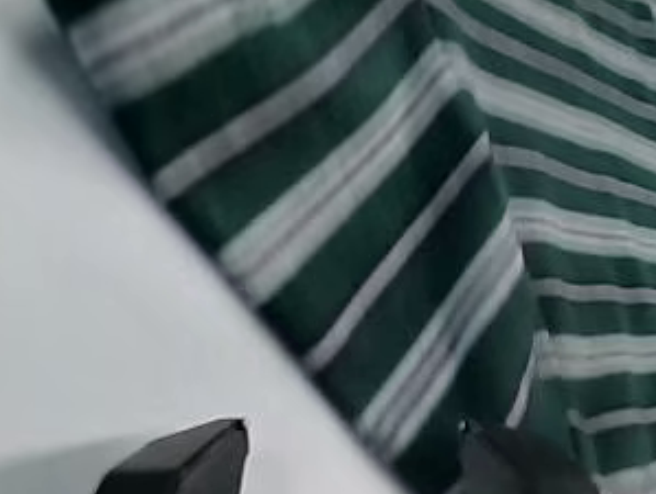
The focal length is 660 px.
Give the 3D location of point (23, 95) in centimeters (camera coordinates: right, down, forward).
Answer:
(-4.9, -2.4, 11.4)

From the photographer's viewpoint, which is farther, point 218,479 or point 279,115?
point 279,115

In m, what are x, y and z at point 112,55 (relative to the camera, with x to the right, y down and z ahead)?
(-0.036, -0.031, 0.120)

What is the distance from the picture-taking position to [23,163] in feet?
0.362

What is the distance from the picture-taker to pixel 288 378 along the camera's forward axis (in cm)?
12.7

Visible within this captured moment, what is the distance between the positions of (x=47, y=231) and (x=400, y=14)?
9.0 centimetres

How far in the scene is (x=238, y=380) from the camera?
0.394 feet

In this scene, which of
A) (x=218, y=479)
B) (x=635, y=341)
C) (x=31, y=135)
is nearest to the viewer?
(x=218, y=479)

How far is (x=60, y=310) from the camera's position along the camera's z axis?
10.5 cm

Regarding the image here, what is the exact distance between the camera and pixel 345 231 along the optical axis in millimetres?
140

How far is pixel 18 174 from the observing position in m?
0.109

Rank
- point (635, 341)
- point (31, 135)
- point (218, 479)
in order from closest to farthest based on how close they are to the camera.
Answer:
point (218, 479) < point (31, 135) < point (635, 341)

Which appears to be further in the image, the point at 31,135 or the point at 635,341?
the point at 635,341

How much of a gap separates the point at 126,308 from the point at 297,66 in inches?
2.34

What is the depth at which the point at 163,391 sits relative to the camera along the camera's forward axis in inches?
4.34

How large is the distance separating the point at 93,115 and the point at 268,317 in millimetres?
47

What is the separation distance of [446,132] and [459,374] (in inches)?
2.16

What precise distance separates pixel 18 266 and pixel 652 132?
236mm

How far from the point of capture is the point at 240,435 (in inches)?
3.60

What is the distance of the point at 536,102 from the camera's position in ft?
0.695

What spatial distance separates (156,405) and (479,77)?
13.2 centimetres

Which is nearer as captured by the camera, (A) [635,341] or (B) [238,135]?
(B) [238,135]

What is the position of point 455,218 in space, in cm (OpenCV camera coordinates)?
(2.9, -0.6, 15.4)
